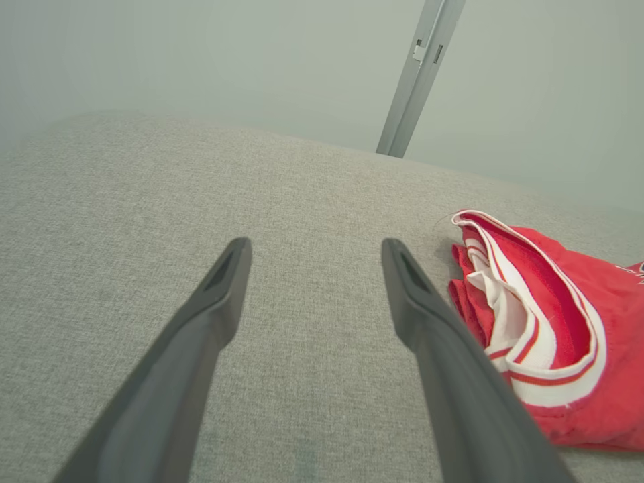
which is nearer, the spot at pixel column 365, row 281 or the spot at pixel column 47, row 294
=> The spot at pixel column 47, row 294 is nearer the lens.
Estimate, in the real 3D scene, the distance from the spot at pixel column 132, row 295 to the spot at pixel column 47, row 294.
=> That's roughly 4.9 cm.
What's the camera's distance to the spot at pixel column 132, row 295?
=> The depth is 19.8 cm.
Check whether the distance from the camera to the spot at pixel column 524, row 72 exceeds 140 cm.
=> No
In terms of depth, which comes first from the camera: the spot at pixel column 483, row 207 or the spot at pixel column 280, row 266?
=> The spot at pixel column 280, row 266 is nearer the lens.
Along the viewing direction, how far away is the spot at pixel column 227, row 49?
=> 63.7 cm.
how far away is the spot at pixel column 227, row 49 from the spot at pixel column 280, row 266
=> My estimate is 59.4 cm.
